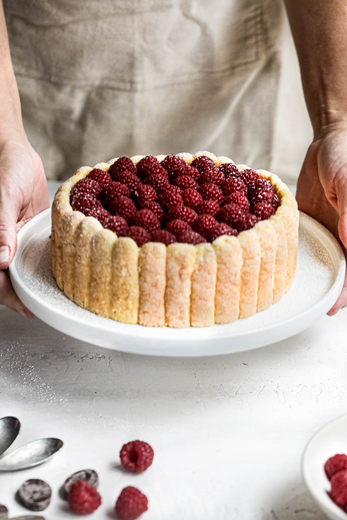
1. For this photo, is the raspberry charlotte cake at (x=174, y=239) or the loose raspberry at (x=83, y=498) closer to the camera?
the loose raspberry
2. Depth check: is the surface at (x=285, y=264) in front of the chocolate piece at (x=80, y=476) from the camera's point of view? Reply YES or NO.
NO
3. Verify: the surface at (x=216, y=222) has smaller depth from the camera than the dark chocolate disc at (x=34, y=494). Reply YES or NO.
NO
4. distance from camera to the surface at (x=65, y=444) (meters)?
0.609m
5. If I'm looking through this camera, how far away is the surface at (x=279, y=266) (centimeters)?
68.4cm
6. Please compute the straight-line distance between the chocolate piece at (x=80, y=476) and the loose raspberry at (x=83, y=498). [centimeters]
2.2cm
